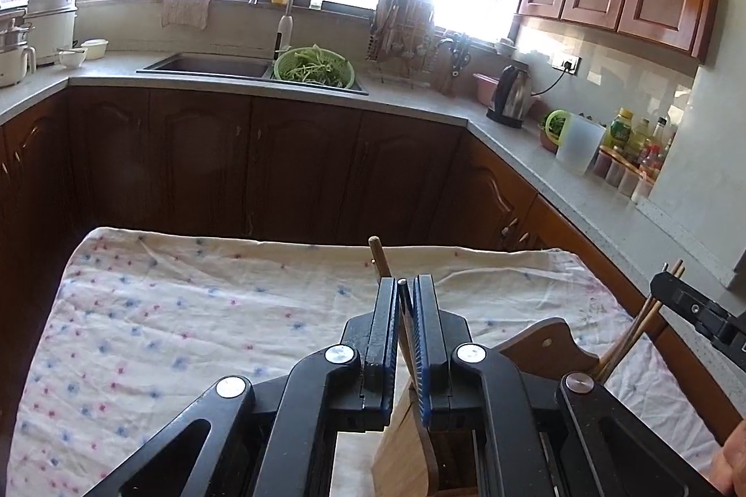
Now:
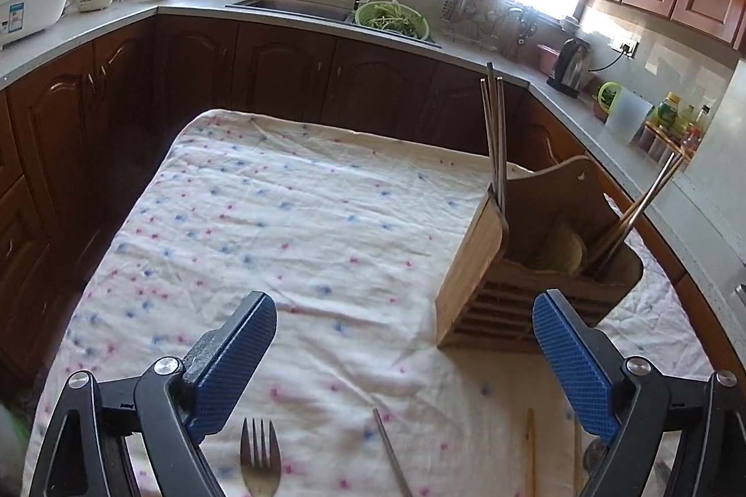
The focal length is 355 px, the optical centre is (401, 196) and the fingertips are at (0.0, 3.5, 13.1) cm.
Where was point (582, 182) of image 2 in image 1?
[548, 347]
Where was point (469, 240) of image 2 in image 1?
[394, 437]
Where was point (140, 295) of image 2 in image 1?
[53, 487]
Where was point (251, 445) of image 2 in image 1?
out of view
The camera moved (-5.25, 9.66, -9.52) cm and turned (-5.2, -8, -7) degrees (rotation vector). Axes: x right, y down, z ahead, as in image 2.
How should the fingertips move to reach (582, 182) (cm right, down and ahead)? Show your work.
Same point in image 1: (548, 347)
Lens distortion: too large to triangulate
Depth by eye ≈ 27.1 cm
Right of the camera ≈ 15.3 cm
Down from the camera ≈ -1.2 cm
From the fingertips = (right, down, depth) - fingertips = (15.3, -1.2, 27.1) - (0.0, 3.5, 13.1) = (15.3, -4.7, 14.0) cm
Between the fingers? no
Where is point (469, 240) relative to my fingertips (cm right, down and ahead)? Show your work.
Same point in image 1: (394, 437)
Lens distortion: too large to triangulate
Depth by eye ≈ 29.2 cm
Right of the camera = (x - centre x) × depth / focal length = (469 - 401) × 29.2 / 355 = 5.6 cm
Down from the camera = (y - centre y) × depth / focal length = (240 - 196) × 29.2 / 355 = 3.6 cm
From the fingertips = (right, down, depth) - fingertips = (5.6, 3.6, 29.2) - (0.0, 3.5, 13.1) = (5.6, 0.1, 16.1) cm
Between the fingers? no
